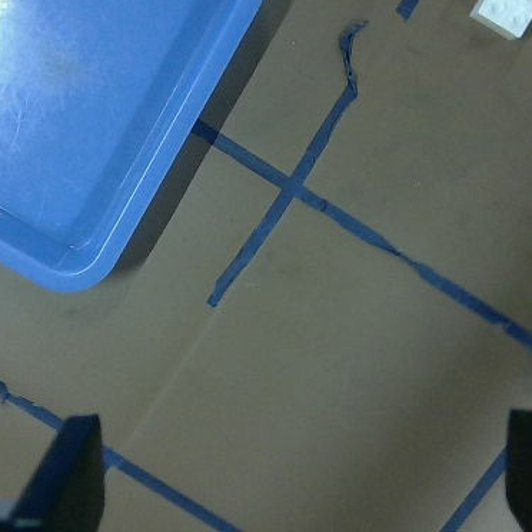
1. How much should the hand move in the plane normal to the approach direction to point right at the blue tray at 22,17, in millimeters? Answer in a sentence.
The sideways and vertical offset from the gripper's axis to the blue tray at 22,17 is 168 millimeters to the left and 147 millimeters up.
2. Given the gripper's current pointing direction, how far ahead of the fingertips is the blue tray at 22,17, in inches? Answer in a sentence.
In the pointing direction, the distance still to close between the jaws and the blue tray at 22,17 is 11.9 inches.
